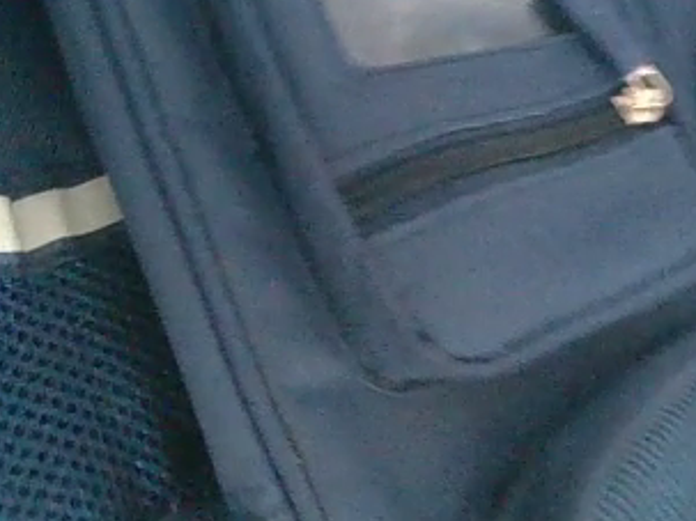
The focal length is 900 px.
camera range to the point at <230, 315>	16.7 cm.
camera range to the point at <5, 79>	16.7 cm.
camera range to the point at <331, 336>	17.6 cm.
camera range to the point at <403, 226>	17.2 cm.
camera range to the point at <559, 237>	19.2 cm.
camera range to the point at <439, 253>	17.5 cm.
